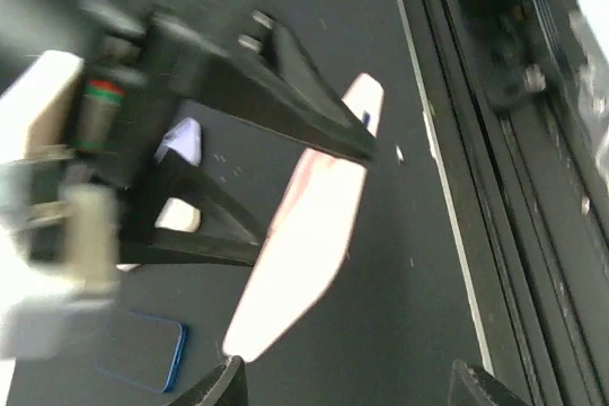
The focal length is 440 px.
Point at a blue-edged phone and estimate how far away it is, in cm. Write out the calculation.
Pixel: (142, 346)
Edges: (132, 384), (150, 315)
Size in the image = √((150 - 132)² + (384 - 315)²) = 71 px
Real size ≈ 7.3 cm
Depth = focal length × real size / size in the image = 440 × 7.3 / 71 = 45.2 cm
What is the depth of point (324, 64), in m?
0.47
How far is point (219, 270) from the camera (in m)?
0.46
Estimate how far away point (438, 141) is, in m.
0.36
